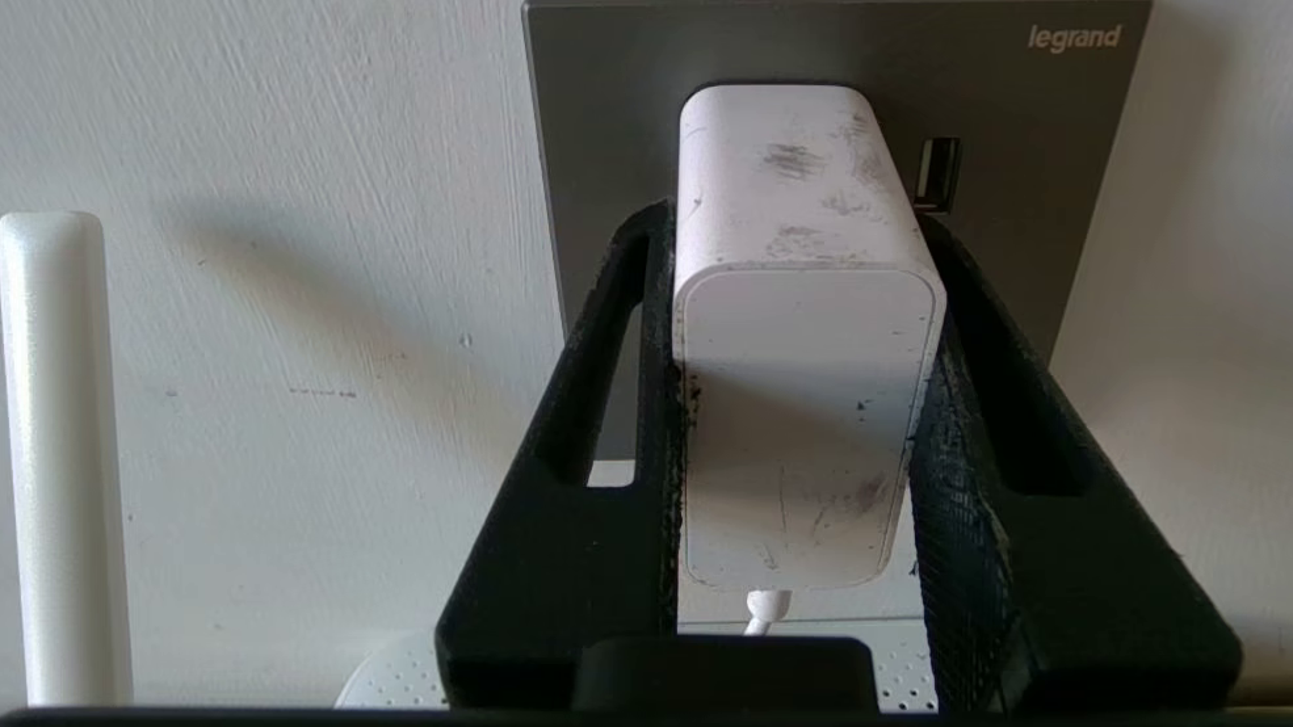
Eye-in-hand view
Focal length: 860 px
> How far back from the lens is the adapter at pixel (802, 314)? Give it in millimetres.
94 millimetres
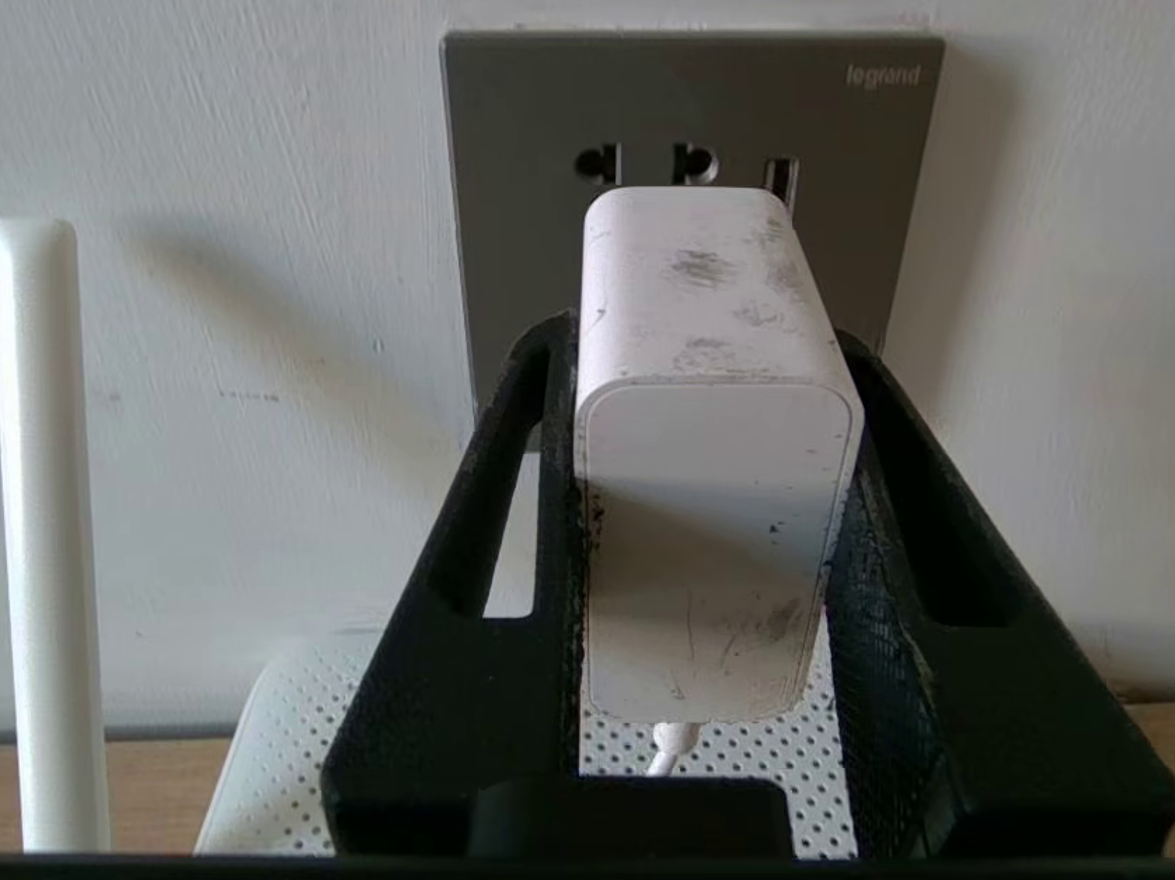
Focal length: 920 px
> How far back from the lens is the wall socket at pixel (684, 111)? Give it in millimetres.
162 millimetres
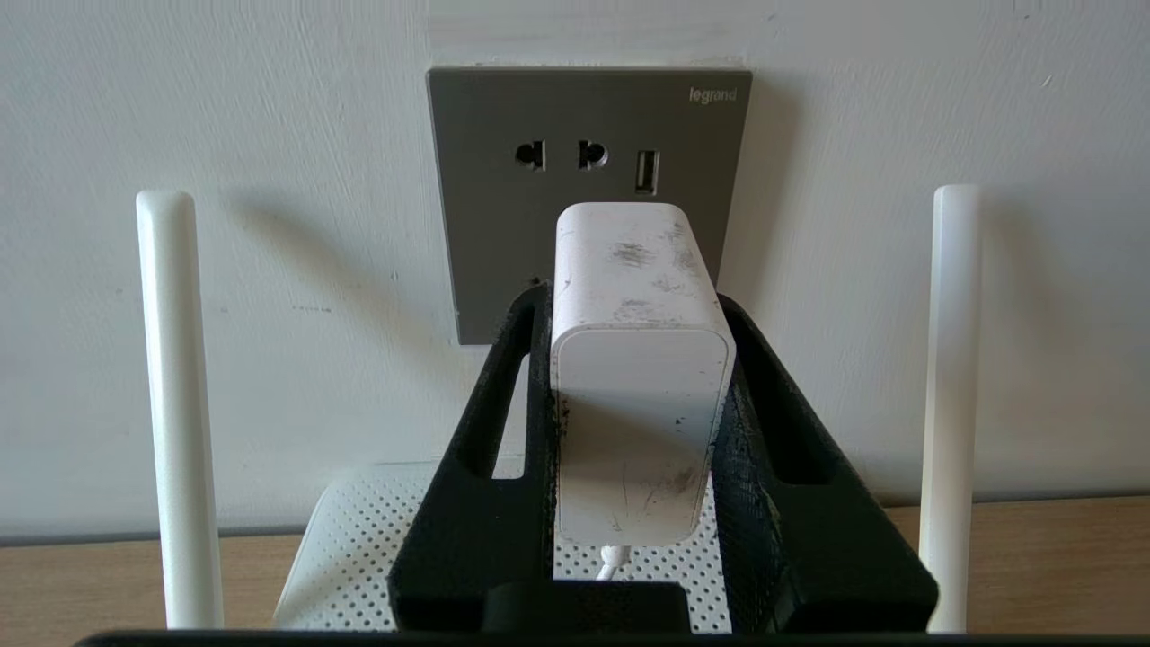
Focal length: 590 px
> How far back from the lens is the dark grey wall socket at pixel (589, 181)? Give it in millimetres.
171 millimetres
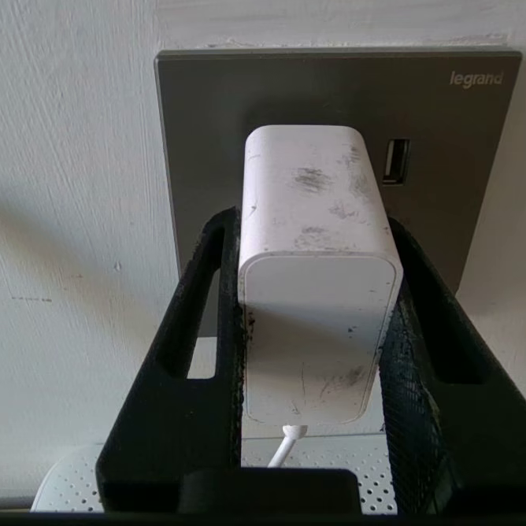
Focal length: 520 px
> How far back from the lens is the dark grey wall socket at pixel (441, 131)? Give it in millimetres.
130 millimetres
